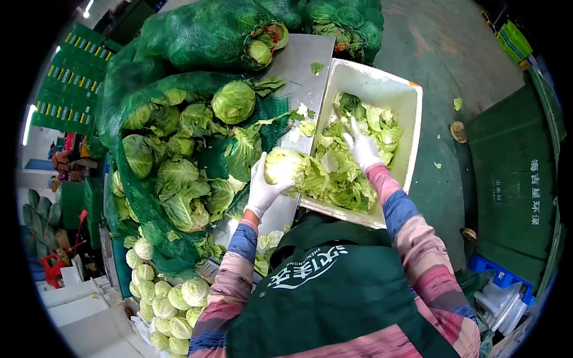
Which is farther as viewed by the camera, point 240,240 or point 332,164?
point 332,164

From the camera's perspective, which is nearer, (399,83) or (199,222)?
(199,222)

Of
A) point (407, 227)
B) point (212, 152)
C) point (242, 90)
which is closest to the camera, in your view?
point (407, 227)

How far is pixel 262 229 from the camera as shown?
58.9cm

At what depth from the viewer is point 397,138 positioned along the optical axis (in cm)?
80.9

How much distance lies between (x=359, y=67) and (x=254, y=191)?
690 millimetres

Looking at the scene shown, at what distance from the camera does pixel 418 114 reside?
0.595m

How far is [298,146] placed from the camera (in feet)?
1.946

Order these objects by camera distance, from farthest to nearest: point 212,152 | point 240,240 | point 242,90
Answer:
point 212,152
point 242,90
point 240,240

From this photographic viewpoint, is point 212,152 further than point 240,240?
Yes

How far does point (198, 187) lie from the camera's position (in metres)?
0.513

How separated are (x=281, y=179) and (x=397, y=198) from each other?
0.920ft

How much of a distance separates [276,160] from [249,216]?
155 millimetres

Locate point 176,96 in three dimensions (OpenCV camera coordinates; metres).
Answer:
(-0.375, -0.275, 0.450)

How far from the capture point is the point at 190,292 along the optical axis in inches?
20.15

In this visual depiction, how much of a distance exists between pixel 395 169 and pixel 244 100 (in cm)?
69.9

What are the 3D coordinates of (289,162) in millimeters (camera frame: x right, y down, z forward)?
(-12, -50, 462)

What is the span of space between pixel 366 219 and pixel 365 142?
333mm

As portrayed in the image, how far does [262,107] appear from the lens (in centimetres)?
56.5

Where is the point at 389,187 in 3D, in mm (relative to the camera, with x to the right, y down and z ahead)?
(207, 12, 359)

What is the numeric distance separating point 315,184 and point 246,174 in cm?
22.4

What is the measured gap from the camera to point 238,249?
0.355 m

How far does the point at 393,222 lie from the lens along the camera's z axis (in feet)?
1.076
